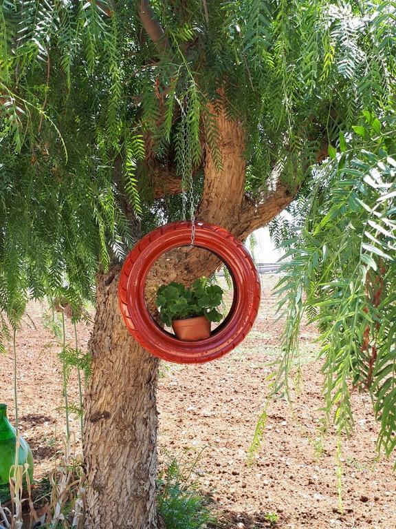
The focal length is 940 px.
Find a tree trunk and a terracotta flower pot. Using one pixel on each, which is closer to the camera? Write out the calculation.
Tree trunk: at (119, 421), depth ~ 422.9 cm
Terracotta flower pot: at (192, 328), depth ~ 365.5 cm
Comparison: 365.5 < 422.9
Answer: terracotta flower pot
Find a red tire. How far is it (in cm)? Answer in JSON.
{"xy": [146, 319], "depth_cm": 346.0}
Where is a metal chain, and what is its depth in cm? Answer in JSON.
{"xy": [187, 170], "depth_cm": 326.1}
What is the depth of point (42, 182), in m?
3.26
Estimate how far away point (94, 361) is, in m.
4.24
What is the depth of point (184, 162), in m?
3.21
